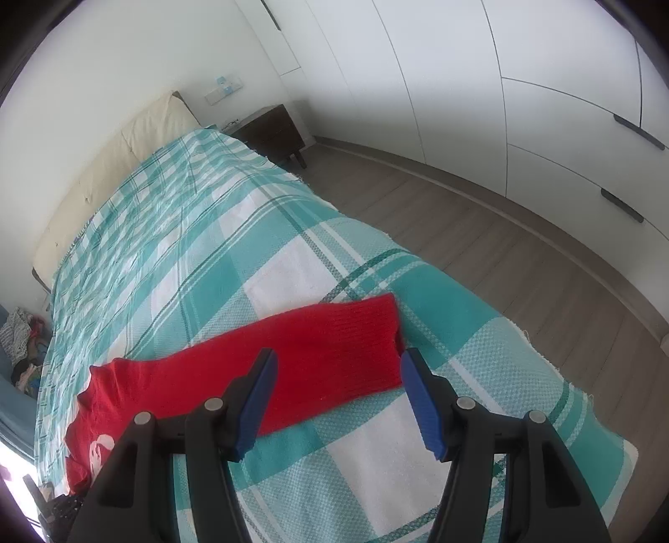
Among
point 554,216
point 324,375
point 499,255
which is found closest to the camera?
point 324,375

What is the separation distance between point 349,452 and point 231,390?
0.10 metres

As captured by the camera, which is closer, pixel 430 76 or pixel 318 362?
pixel 318 362

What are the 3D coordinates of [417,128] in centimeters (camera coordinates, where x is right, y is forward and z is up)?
(30.8, 83.4, 62.1)

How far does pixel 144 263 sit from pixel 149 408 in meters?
0.39

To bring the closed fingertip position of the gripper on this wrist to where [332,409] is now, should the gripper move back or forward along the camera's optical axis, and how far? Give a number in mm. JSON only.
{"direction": "forward", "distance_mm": 33}

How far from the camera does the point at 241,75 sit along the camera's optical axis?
1188 millimetres

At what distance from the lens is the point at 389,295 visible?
0.598 ft

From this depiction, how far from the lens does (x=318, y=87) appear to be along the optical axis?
1.12 m

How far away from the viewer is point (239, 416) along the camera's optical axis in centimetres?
7.2

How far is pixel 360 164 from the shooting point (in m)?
1.30

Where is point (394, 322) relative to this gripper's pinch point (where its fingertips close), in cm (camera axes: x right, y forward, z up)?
(3.8, 4.4, 1.3)

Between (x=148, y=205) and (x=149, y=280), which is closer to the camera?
(x=149, y=280)

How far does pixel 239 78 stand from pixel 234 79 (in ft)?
0.11

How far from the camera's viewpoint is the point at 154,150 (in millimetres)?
1050

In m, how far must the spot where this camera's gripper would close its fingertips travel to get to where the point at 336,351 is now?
0.05

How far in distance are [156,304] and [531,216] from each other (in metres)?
1.00

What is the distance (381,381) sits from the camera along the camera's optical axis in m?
0.16

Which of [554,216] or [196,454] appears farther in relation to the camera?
[554,216]

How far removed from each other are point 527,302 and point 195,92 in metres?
2.02

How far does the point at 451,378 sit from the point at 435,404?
0.08 metres

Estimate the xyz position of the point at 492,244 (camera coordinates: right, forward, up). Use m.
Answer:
(0.510, 0.734, 0.140)

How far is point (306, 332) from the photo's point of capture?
194 mm

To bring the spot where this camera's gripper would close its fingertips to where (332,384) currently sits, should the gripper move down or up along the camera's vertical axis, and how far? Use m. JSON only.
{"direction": "down", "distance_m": 0.030}

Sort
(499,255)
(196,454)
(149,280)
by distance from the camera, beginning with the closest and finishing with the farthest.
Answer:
(196,454) < (149,280) < (499,255)

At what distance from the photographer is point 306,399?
0.17 m

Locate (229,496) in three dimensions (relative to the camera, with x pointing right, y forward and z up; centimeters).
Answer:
(-2.6, 4.3, -5.1)
